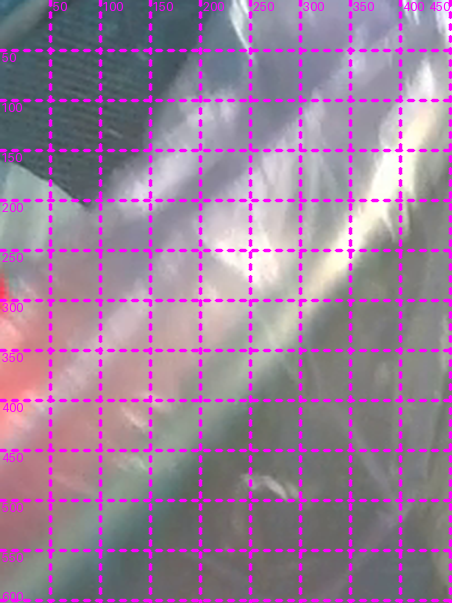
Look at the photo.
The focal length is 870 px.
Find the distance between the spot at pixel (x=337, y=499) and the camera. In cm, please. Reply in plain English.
Somewhere near 8 centimetres.

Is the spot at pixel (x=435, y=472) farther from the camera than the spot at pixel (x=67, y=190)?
No

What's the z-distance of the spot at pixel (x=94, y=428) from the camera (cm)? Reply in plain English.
The depth is 7 centimetres.

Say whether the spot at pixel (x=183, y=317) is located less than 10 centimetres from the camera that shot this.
Yes

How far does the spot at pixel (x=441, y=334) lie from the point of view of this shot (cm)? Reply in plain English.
It's 8 centimetres away.

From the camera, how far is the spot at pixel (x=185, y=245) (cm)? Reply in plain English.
The depth is 8 centimetres.

